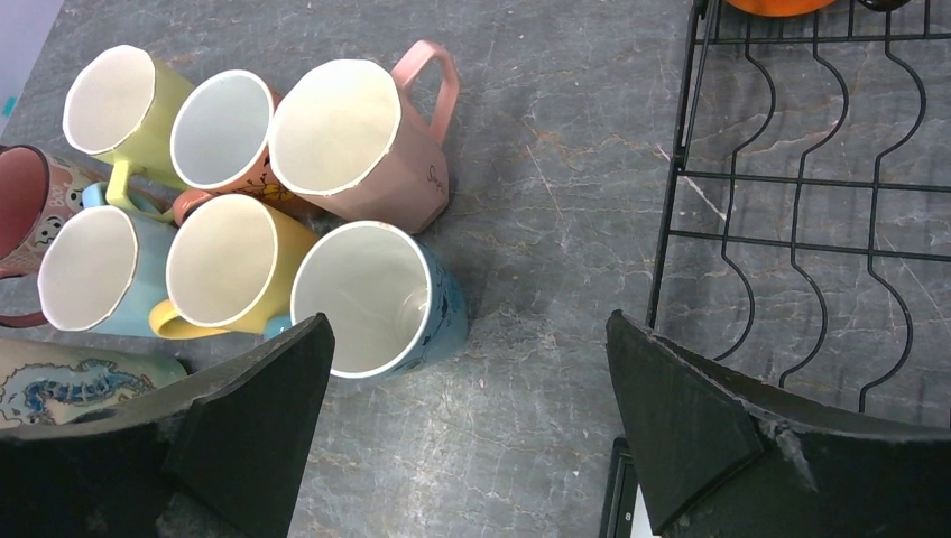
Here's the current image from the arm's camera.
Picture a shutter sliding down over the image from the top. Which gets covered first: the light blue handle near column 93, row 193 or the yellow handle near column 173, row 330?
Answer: the light blue handle
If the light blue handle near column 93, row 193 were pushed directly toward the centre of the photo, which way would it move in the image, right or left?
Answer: right
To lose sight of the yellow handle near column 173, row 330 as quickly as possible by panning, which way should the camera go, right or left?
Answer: right
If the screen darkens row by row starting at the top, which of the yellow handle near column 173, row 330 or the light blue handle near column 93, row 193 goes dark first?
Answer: the light blue handle
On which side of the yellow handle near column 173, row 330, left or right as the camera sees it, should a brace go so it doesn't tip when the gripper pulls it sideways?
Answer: right
